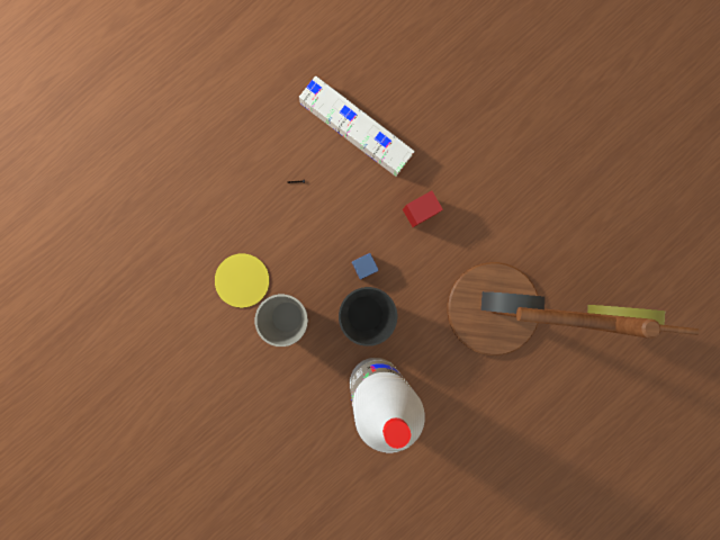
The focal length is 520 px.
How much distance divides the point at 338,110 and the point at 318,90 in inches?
1.82

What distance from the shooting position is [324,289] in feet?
2.91

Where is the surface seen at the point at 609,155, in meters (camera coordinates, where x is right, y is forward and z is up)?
(0.440, 0.919, 0.202)

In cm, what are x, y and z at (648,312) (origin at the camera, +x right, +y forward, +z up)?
(41.9, 75.5, -6.1)

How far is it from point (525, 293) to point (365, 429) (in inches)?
16.06

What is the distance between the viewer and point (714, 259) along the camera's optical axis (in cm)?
92.1

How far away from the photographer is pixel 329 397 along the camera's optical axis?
2.887 ft

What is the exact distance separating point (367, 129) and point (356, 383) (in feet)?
1.35

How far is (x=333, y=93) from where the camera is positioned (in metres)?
0.86

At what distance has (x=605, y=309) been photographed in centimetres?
77.8

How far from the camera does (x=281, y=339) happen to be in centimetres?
81.8

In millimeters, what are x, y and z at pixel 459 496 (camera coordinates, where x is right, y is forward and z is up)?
(169, 885, -385)

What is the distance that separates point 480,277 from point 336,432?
0.36 m

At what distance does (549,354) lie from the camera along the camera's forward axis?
0.90 m

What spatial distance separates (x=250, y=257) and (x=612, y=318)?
577 millimetres

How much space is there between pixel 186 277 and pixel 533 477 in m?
0.68

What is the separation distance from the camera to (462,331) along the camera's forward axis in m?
0.88

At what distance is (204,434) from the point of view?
2.847ft
